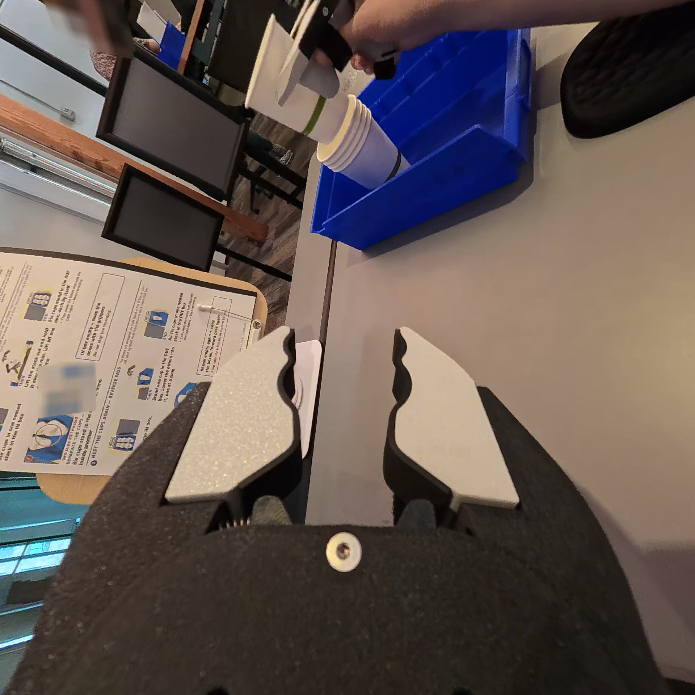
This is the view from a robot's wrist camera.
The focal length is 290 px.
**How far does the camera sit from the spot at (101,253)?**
Approximately 329.9 cm.

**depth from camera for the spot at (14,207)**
Approximately 292.6 cm.

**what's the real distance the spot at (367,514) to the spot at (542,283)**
Approximately 34.3 cm.

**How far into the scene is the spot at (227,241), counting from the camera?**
Approximately 443.8 cm.

